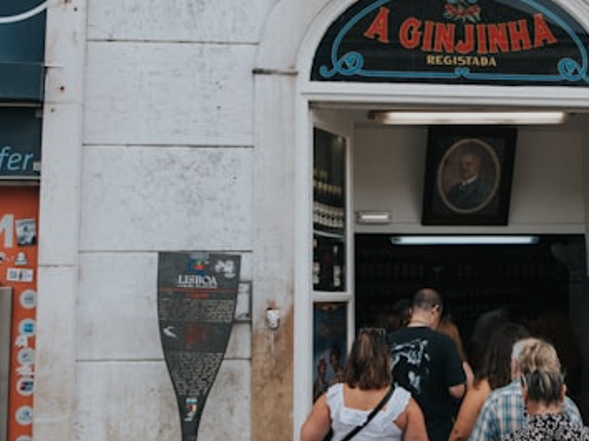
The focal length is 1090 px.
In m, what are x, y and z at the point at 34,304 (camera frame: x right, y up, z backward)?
(-1.50, -0.48, -6.67)

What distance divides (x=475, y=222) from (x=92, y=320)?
3348 mm

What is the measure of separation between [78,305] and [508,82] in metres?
2.92

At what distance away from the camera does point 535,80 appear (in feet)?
22.3

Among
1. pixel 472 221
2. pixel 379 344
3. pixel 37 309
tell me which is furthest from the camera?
pixel 472 221

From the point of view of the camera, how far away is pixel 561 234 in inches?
347

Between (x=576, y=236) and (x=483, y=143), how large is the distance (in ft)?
4.01

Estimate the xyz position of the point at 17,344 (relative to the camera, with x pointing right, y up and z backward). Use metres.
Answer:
(-1.59, -0.71, -6.66)

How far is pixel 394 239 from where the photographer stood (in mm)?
8981

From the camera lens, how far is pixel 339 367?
7332 millimetres

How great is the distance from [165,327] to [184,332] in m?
0.11

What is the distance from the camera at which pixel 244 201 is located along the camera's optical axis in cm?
659

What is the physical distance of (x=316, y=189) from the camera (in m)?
6.98

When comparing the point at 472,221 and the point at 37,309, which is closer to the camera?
the point at 37,309

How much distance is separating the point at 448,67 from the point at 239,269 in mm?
1822

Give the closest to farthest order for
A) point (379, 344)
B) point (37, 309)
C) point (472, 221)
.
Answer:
point (379, 344) → point (37, 309) → point (472, 221)

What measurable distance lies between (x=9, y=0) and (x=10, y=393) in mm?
2305

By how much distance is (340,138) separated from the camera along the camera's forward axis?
7.38 metres

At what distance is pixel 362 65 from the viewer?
6.80m

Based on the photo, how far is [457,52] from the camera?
6803 mm

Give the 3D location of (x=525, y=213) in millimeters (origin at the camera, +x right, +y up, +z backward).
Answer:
(1852, 57, -8641)

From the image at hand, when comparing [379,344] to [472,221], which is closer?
[379,344]
